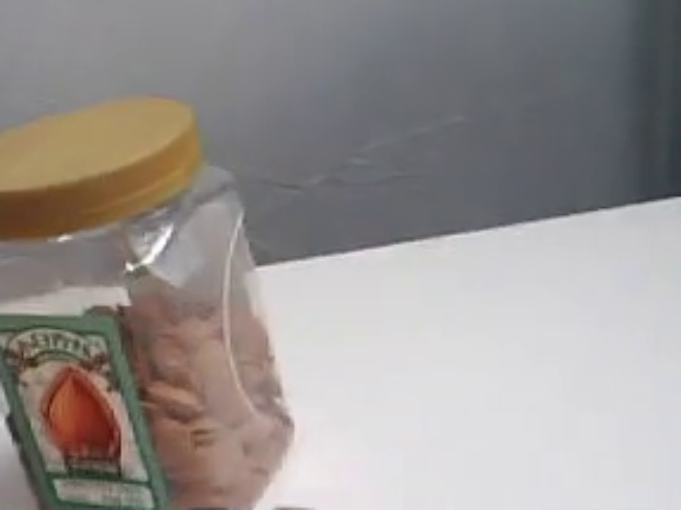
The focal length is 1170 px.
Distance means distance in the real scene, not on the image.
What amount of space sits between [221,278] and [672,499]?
19.6 centimetres

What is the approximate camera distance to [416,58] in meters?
0.992

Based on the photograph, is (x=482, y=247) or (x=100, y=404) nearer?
(x=100, y=404)

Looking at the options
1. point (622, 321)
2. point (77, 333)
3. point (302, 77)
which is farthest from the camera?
point (302, 77)

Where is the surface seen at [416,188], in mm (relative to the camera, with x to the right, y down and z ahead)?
(66, -58, 1040)

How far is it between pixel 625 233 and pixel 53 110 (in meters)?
0.525

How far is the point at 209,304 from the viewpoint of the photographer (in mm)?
466

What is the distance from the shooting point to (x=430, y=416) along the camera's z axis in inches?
21.38

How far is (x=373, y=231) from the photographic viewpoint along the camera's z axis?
3.454 feet

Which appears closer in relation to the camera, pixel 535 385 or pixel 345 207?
pixel 535 385

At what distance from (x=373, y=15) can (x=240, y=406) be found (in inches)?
21.65

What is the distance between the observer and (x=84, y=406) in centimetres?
45.7

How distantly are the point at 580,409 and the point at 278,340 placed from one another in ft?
0.581

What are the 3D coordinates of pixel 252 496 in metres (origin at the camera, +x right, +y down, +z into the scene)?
(-0.038, 0.105, 0.500)

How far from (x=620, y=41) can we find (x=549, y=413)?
55.8 cm

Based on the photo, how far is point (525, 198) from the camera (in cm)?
105.8

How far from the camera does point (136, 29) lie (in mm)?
965

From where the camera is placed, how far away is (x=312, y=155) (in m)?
1.018

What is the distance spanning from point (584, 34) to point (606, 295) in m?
0.442

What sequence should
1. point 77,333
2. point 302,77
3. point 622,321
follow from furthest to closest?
point 302,77 → point 622,321 → point 77,333

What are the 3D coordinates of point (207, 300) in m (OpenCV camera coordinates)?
(-0.053, 0.018, 0.465)

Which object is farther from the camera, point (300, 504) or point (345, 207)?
point (345, 207)

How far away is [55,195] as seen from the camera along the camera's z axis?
1.387 ft
